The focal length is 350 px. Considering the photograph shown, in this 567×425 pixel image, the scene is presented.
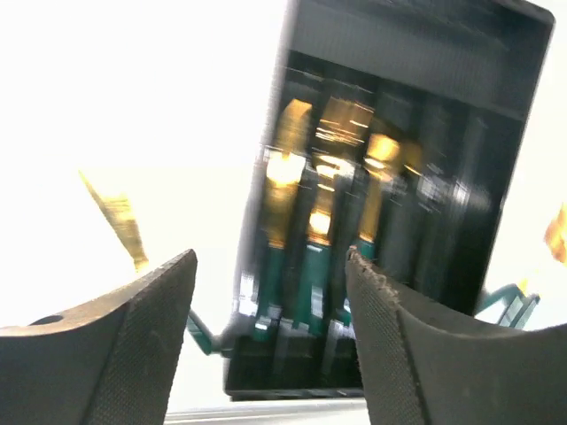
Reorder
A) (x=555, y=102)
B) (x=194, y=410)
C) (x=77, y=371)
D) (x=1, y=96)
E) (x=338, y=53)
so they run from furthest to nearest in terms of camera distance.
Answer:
(x=555, y=102) → (x=194, y=410) → (x=338, y=53) → (x=1, y=96) → (x=77, y=371)

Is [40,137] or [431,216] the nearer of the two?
[40,137]

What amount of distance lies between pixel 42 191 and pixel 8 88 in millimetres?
68

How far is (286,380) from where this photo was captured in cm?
27.2

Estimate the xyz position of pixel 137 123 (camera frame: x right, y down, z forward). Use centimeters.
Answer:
(-10.4, -6.6, 24.8)

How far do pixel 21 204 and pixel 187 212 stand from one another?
0.365 ft

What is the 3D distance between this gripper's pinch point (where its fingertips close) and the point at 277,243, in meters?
0.135

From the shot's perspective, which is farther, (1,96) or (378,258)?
(378,258)

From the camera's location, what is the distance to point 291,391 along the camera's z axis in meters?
0.266

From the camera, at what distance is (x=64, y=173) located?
24.1 cm

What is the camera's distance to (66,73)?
230mm

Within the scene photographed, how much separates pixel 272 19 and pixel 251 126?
0.079 metres

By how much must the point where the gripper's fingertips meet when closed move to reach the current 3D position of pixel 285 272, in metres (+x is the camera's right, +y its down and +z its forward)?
(0.008, 0.030, 0.139)

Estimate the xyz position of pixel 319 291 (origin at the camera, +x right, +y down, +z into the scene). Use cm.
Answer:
(3.0, 6.4, 29.5)

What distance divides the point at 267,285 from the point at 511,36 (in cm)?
29.7

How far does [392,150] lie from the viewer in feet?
0.965

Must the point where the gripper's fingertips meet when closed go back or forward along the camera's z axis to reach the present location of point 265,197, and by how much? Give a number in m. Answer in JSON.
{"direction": "forward", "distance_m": 0.129}

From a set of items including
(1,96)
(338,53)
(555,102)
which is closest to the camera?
(1,96)

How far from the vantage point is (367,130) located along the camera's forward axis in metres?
0.287

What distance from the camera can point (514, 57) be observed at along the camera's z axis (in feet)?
0.977

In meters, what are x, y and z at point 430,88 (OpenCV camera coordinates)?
(0.126, -0.109, 0.298)

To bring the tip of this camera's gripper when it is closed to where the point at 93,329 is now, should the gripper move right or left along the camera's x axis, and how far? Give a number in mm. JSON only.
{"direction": "left", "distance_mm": 32}

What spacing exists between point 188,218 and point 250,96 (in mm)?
104

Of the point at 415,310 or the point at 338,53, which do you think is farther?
the point at 338,53

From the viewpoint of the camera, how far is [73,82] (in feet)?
0.761

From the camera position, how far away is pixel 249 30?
255 millimetres

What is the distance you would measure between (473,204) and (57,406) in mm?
340
